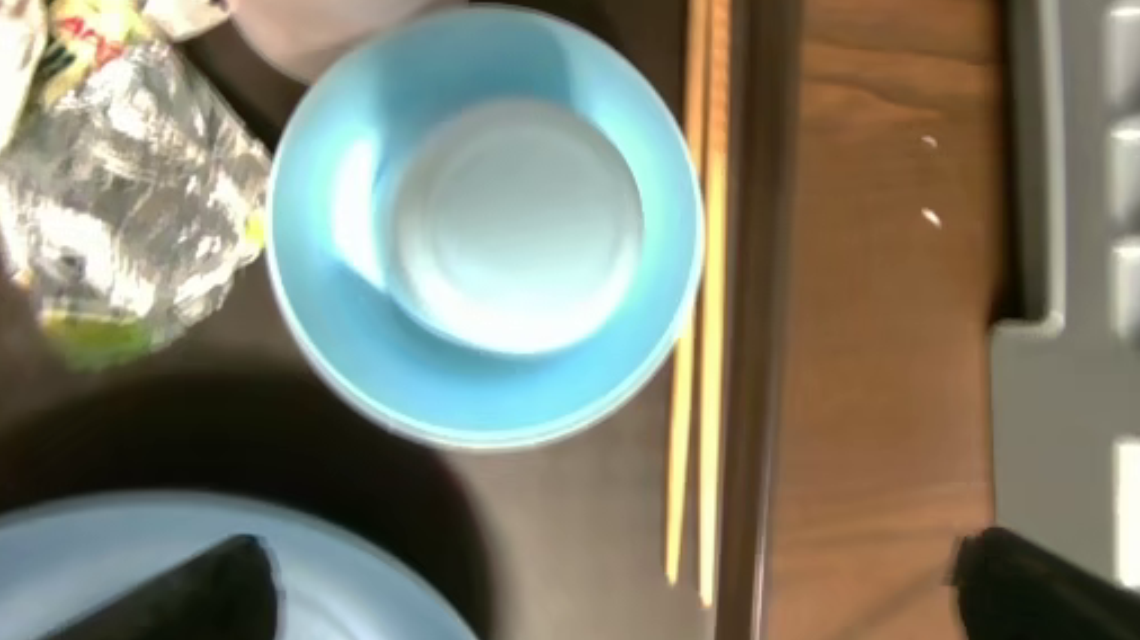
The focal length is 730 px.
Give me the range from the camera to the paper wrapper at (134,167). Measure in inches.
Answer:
About 8 inches from the camera.
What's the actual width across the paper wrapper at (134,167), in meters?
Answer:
Somewhere near 0.07 meters.
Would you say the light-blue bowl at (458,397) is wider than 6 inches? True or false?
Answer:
False
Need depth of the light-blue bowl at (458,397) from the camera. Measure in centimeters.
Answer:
About 22 centimeters from the camera.
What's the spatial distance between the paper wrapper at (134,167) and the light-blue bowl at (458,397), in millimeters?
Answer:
Just about 113 millimeters.
